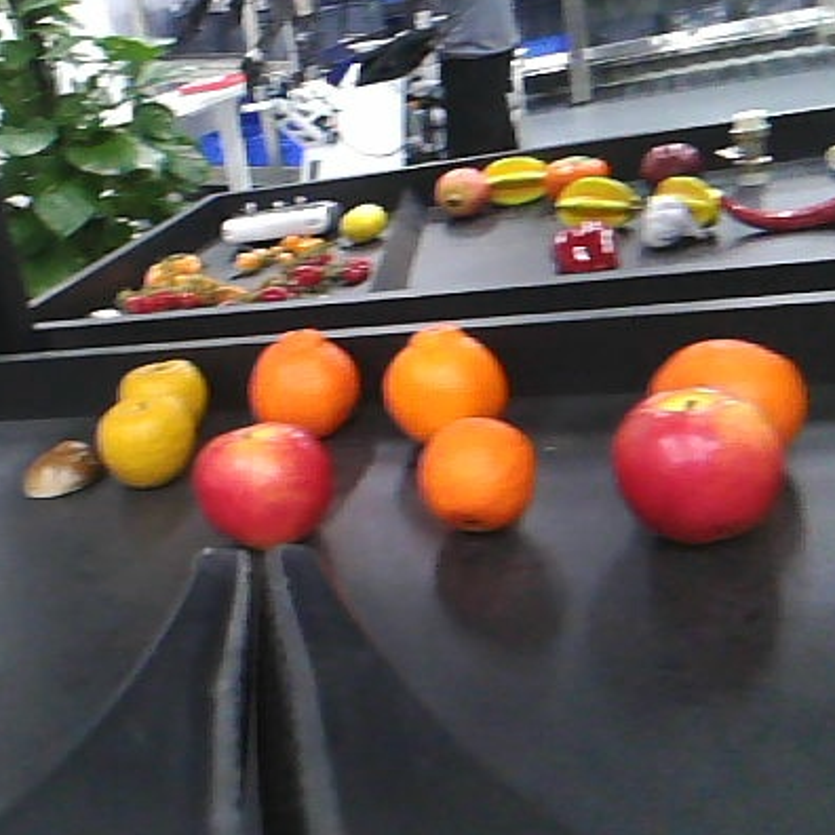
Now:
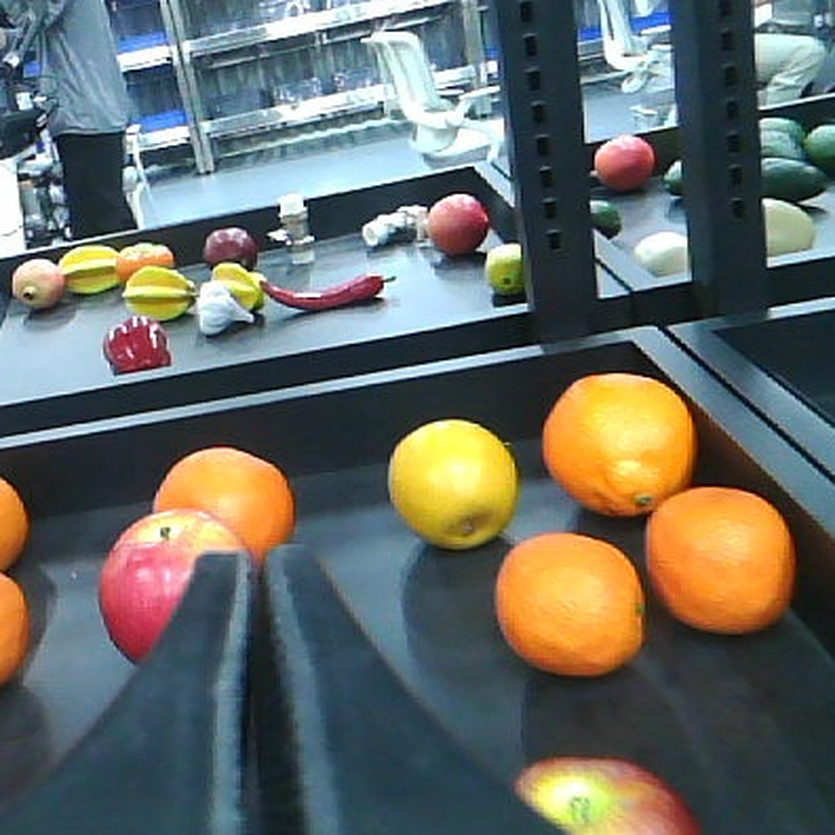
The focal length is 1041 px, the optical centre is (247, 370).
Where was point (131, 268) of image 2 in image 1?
[564, 180]
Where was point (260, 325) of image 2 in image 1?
[712, 242]
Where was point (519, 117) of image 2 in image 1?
out of view
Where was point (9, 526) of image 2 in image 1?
[495, 394]
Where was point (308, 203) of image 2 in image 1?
[770, 120]
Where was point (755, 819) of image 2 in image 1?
out of view
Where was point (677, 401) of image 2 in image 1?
out of view
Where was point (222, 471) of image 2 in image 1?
[733, 360]
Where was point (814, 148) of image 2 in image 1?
out of view
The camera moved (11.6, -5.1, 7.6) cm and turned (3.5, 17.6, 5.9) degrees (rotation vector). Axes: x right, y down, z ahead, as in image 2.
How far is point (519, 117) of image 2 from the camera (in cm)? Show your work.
Same point in image 1: out of view, so can't triangulate
Depth ≈ 77.1 cm
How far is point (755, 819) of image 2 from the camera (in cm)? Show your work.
Same point in image 1: out of view, so can't triangulate
Depth ≈ 44.0 cm
